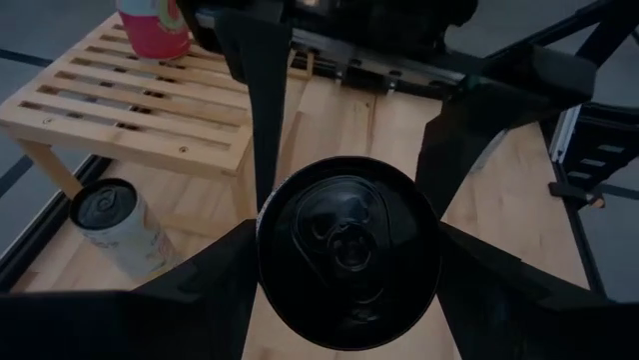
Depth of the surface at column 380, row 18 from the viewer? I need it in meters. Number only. 0.136
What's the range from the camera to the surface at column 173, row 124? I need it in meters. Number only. 0.324
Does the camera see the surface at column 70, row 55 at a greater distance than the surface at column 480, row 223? No.
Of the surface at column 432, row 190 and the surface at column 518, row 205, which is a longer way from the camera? surface at column 518, row 205
